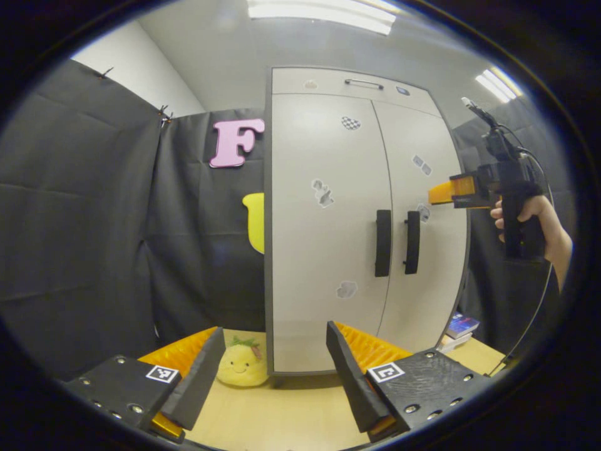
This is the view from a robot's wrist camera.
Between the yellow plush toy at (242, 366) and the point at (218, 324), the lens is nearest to the yellow plush toy at (242, 366).
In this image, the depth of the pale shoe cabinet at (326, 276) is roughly 40.2 cm.
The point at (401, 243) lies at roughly 40.8 cm from the camera.
